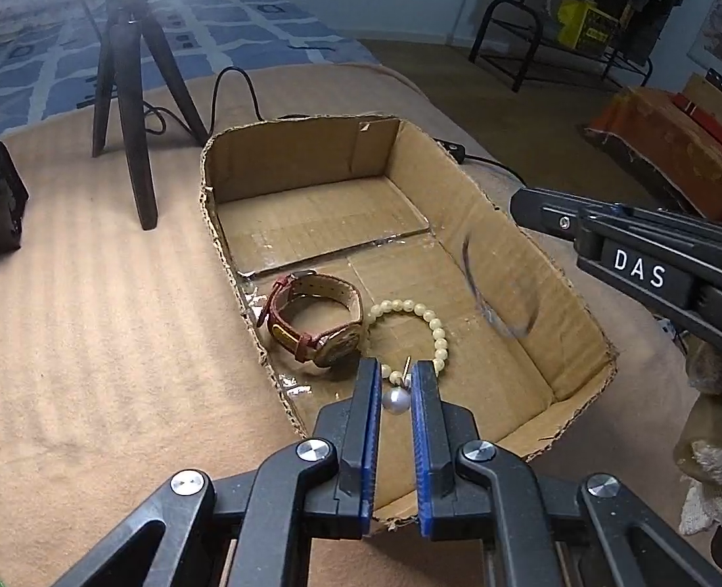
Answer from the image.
Does this frame include the tan blanket? Return a boolean.

true

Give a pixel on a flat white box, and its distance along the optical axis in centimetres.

This image doesn't seem to have a flat white box in it.

Given the point at (74, 385) and the point at (442, 16), return the one closer to the camera. Use a full sentence.

Of the point at (74, 385) and the point at (442, 16), nearest the camera position is the point at (74, 385).

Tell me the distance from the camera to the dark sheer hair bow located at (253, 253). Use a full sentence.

This photo doesn't show any dark sheer hair bow.

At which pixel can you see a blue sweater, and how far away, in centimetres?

I can't tell, because I don't see any blue sweater.

Checking: how far is the point at (211, 46) from my camera right now? Use a full sentence.

In camera coordinates, the point at (211, 46) has a depth of 54.0cm.

